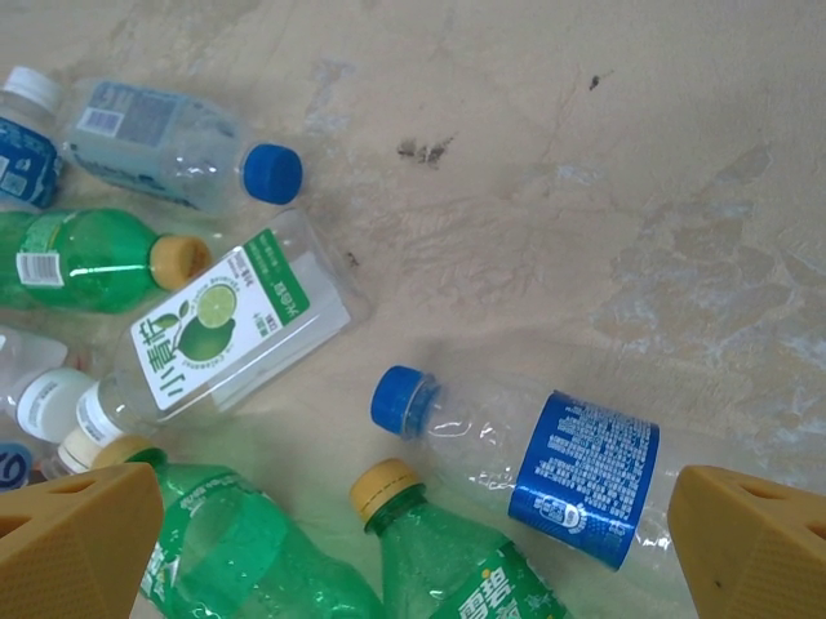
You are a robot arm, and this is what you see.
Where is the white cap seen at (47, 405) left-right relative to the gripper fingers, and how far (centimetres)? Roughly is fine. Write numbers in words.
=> left twenty centimetres
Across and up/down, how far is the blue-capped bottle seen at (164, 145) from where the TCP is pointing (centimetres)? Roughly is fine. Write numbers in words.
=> left fourteen centimetres, then up three centimetres
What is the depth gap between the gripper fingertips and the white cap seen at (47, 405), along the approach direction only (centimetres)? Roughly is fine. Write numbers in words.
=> fifteen centimetres
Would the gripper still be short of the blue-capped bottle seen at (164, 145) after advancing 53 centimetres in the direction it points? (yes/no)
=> no
